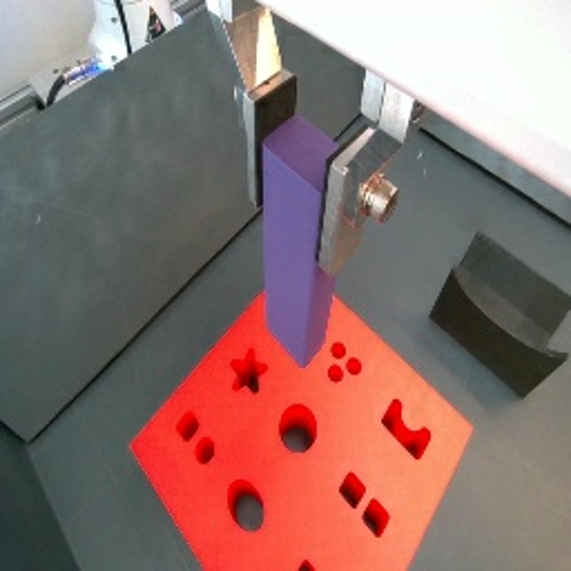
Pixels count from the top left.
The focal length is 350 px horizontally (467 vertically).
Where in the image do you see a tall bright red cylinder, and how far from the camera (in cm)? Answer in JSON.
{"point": null, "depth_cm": null}
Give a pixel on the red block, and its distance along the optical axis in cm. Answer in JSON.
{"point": [302, 480], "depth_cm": 30.6}
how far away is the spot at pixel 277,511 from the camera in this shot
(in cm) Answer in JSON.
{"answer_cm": 29.6}
